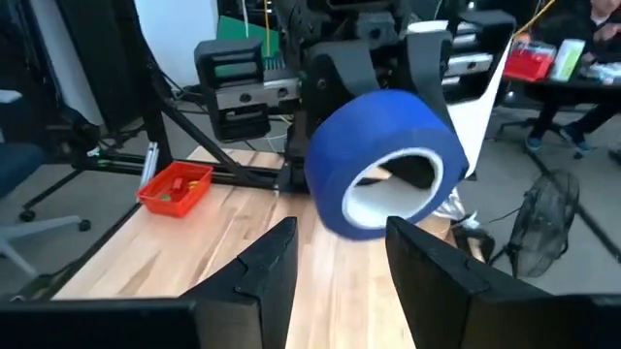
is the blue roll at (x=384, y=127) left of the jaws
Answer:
Nope.
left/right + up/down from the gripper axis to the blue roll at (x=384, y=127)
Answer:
The gripper should go 13 mm right and 32 mm up.
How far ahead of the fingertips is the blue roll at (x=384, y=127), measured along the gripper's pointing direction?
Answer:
About 13 mm, forward only.
